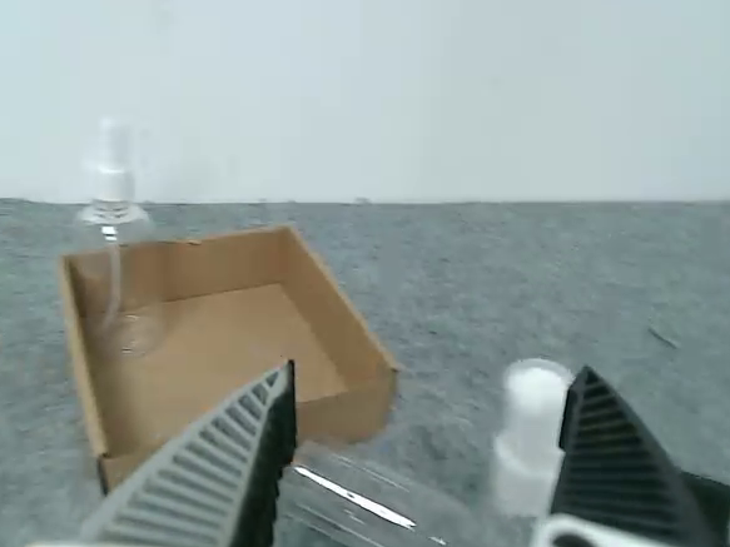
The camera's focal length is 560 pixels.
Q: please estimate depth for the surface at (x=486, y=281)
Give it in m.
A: 0.405 meters
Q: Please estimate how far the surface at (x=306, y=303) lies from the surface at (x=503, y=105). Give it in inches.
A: 11.6 inches
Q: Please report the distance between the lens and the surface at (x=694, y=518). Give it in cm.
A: 7.8 centimeters
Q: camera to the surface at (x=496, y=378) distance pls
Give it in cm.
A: 33.5 centimeters
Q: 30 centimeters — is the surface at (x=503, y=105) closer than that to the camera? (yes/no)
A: No
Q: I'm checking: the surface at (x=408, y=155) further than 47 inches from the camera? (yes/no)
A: No
